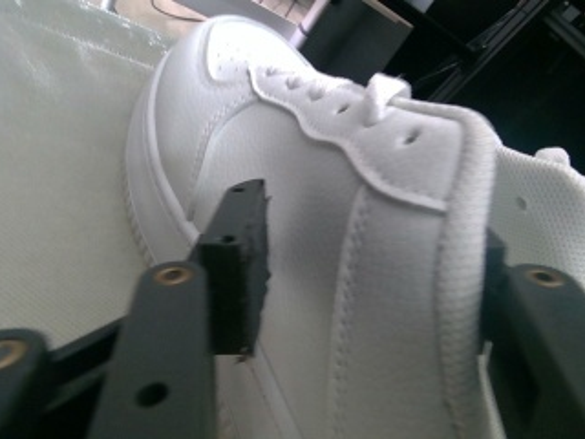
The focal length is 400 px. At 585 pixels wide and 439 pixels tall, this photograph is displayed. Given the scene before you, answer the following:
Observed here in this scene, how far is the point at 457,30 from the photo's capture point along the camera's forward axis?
3.663 feet

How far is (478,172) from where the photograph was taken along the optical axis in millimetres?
78

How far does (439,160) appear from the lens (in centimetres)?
8.2

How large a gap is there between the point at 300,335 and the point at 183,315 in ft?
0.11

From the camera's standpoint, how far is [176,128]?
0.15 meters

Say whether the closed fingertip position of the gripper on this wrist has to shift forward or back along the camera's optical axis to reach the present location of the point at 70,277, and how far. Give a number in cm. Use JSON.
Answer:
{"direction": "forward", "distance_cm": 1.9}

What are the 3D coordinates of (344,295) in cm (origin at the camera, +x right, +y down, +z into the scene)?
(1.1, 1.6, 8.1)

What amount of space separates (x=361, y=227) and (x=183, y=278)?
0.119 ft

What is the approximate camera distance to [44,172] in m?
0.15

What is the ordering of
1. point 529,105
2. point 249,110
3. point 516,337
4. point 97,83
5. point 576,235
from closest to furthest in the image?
point 516,337, point 576,235, point 249,110, point 97,83, point 529,105

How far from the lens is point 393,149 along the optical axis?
0.09 meters

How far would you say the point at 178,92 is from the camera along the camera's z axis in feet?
0.49

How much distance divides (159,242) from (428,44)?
1.18 m

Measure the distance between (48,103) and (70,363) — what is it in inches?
5.45

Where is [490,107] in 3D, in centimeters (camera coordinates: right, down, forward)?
(59.7, -33.9, 116.3)

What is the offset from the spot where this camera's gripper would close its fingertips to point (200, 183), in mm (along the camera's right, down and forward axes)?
(-44, -13, 17)

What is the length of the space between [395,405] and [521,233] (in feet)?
0.18

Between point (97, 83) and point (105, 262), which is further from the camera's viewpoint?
point (97, 83)

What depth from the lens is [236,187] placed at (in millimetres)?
102

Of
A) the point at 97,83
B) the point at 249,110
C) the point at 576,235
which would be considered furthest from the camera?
the point at 97,83

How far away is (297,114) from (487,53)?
3.947 ft

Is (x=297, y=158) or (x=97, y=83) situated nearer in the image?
(x=297, y=158)

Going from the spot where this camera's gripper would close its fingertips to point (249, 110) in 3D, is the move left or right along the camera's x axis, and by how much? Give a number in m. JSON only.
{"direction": "left", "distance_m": 0.029}

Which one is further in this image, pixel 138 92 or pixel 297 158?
pixel 138 92

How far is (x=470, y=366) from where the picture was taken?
0.07 metres

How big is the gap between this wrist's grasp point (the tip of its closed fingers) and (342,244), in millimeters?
26

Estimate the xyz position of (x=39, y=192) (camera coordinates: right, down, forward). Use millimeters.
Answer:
(-88, -9, 141)
